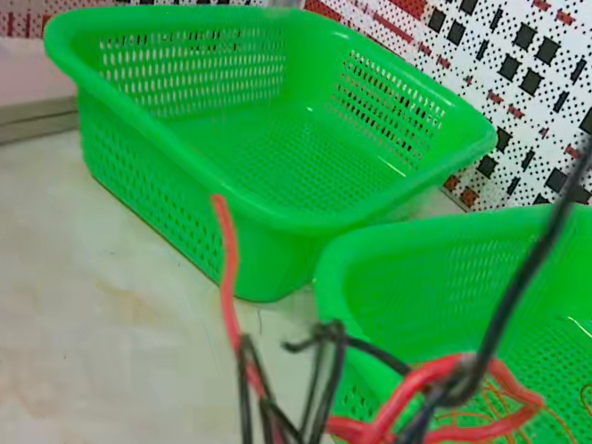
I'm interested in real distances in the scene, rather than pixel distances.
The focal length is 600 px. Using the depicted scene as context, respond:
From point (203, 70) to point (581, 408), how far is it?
0.431m

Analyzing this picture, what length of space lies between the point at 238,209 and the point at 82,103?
161mm

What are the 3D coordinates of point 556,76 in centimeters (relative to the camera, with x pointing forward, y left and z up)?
(63.8, -27.9, 14.2)

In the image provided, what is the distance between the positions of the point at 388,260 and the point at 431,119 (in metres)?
0.313

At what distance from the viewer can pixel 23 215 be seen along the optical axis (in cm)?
41.8

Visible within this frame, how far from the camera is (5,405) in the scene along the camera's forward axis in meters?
0.303

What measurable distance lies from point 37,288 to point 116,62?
199 millimetres

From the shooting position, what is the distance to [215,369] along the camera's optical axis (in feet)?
1.203

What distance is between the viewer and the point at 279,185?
1.846ft

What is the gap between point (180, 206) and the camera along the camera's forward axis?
15.92 inches

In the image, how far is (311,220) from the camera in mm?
354

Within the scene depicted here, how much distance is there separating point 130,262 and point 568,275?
1.243ft

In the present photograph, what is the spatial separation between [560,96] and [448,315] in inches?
12.54

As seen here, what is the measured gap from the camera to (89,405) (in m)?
0.319

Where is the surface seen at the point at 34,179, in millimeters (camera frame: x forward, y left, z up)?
(451, 190, 27)

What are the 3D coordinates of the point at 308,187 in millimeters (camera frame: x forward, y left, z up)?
(577, -14, 28)

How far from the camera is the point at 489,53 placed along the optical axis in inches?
27.19

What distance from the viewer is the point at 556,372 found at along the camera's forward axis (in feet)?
1.558
